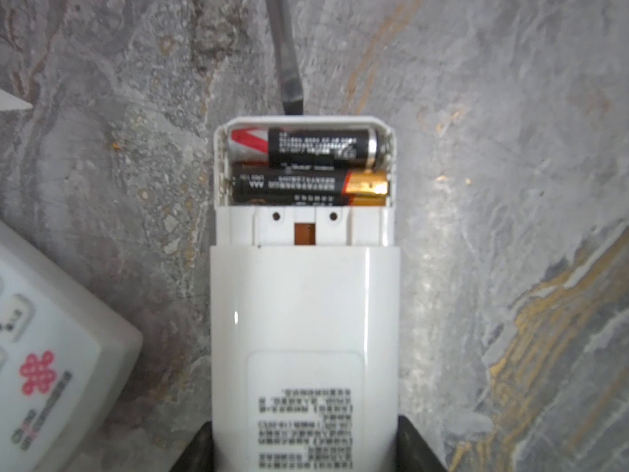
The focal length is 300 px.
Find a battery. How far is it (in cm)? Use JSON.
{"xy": [278, 147], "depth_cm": 8.5}
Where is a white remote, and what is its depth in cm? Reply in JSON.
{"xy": [12, 354], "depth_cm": 7.8}
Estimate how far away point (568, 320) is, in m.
0.094
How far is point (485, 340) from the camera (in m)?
0.095
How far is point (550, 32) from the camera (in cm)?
9.1
